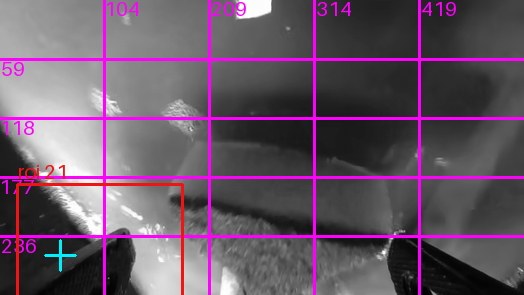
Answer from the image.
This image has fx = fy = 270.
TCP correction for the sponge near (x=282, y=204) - right: 6 mm, then up: 30 mm
